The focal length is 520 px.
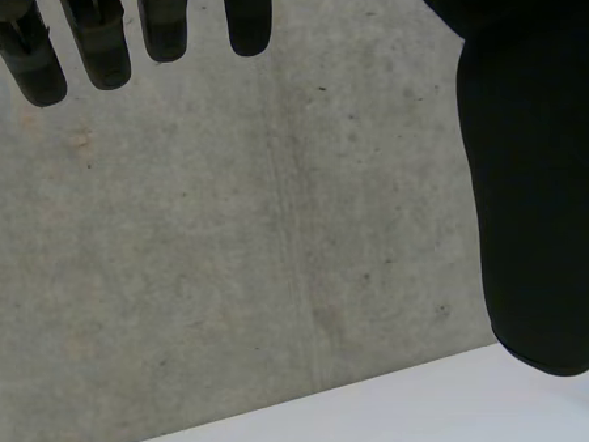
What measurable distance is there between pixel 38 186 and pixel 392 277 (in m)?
0.498

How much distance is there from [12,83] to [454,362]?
71.2 cm

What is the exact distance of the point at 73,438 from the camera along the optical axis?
0.651 meters

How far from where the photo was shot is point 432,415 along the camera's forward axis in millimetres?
644

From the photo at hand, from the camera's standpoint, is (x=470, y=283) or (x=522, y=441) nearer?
(x=522, y=441)

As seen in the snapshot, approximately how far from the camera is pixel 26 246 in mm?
624

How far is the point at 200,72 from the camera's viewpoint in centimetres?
67.0

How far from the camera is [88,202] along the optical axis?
25.22 inches

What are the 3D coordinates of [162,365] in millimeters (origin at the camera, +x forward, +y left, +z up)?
(679, 178, -196)

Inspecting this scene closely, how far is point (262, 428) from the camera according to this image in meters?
0.664

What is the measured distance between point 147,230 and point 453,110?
0.472m

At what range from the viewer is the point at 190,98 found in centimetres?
66.8

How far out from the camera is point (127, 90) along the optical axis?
646mm

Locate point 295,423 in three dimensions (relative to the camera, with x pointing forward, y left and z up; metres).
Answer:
(0.666, -0.001, -0.267)

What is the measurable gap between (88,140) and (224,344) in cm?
32.3

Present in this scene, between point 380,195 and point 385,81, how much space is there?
16.0cm

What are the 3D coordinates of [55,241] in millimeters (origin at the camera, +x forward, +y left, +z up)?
(632, 302, -26)

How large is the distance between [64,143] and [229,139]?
8.17 inches

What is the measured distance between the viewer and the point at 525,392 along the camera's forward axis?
667mm
